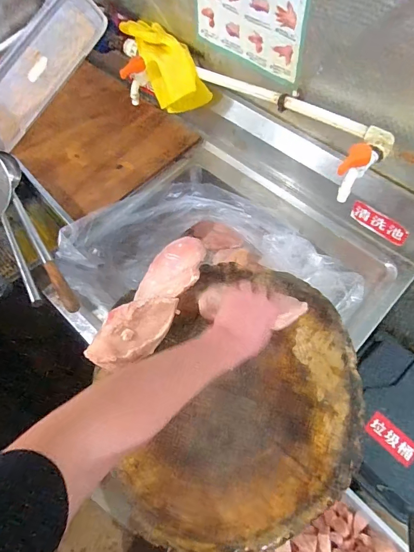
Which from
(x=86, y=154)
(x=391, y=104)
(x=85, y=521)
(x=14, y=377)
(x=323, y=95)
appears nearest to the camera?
(x=391, y=104)

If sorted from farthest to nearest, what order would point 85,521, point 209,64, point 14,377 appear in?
1. point 85,521
2. point 209,64
3. point 14,377

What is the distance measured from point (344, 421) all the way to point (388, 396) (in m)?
0.499

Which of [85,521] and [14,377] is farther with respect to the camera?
[85,521]

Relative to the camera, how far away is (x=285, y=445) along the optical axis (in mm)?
554

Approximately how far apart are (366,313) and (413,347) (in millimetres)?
405

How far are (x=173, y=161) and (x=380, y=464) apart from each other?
87.9cm

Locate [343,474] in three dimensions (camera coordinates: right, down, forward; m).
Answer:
(0.192, 0.280, 0.530)

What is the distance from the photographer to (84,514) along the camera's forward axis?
1173mm

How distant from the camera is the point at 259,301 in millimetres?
545

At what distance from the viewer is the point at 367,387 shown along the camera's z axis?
989 mm

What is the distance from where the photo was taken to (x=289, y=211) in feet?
2.897

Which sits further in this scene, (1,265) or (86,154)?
(86,154)

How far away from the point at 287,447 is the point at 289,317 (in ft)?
0.632

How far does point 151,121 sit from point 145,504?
0.833 m

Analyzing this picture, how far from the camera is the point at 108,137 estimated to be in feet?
3.093

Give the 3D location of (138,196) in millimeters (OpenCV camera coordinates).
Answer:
(-160, -185, 878)

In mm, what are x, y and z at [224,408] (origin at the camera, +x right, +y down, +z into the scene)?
(27, 206, 587)

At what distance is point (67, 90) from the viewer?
97.6cm

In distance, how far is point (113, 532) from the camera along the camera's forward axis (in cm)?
118.3

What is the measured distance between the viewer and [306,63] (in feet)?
2.129

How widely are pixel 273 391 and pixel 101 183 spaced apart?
608mm

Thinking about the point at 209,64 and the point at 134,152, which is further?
the point at 134,152
